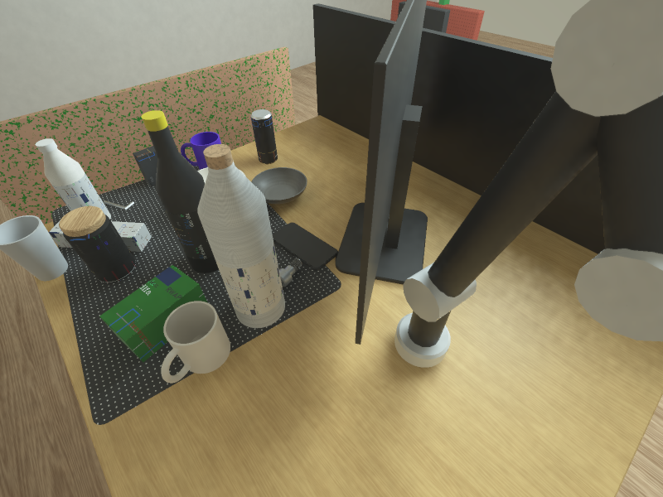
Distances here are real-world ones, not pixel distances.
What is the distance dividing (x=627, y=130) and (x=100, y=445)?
25.39 inches

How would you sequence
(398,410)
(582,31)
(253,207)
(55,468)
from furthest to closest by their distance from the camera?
(55,468) > (398,410) > (253,207) > (582,31)

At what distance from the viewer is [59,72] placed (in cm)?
217.4

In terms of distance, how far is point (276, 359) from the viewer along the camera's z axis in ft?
1.793

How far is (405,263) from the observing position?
0.671 m

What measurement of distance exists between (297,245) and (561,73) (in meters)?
0.556

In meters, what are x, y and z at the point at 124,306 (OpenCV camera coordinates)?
(-0.326, 0.091, 0.541)

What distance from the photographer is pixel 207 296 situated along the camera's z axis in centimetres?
63.5

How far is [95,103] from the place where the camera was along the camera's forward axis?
2.865ft

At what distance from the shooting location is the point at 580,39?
192 mm

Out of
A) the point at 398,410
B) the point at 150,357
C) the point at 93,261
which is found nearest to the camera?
the point at 398,410

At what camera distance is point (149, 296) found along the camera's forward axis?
1.816 ft

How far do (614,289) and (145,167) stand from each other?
36.30 inches

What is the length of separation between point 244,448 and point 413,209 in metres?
0.572

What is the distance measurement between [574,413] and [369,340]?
0.303 meters

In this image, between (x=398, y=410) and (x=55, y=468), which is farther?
(x=55, y=468)

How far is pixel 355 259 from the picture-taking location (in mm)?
681

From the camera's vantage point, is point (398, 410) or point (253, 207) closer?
point (253, 207)

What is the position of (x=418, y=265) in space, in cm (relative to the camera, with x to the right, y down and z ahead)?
(17.0, 3.3, 66.7)

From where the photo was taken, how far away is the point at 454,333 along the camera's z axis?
0.574m

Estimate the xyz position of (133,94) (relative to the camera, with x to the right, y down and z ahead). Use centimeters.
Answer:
(-53.1, -41.2, 91.8)

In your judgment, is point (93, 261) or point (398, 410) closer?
point (398, 410)

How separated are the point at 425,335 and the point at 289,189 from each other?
514mm
